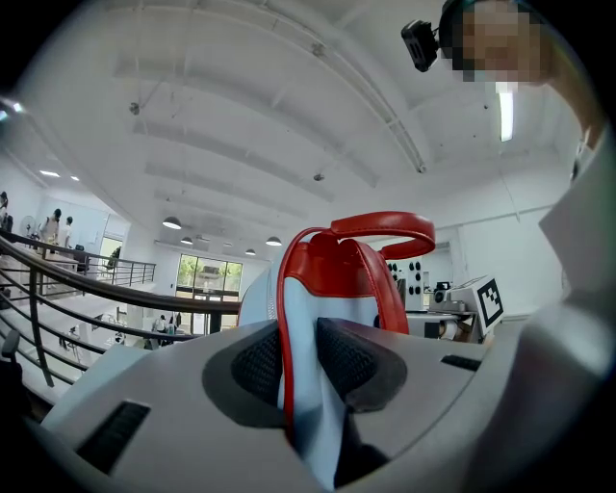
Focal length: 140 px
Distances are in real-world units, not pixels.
Between pixel <247, 279> and pixel <333, 151>, the distance is 7.67 m.
The additional distance from the camera to pixel <247, 279>, beyond pixel <198, 138>, is 5.60 m.
Looking through the camera, pixel <185, 162> is about 2.95 m away.
Measured point to point, pixel <397, 141> and pixel <393, 122> are 0.42 m apart.
The distance separating pixel <185, 162> and pixel <198, 138> is roughly 1.06 m.
Looking through the camera, pixel <333, 151> is about 2.69 m away.
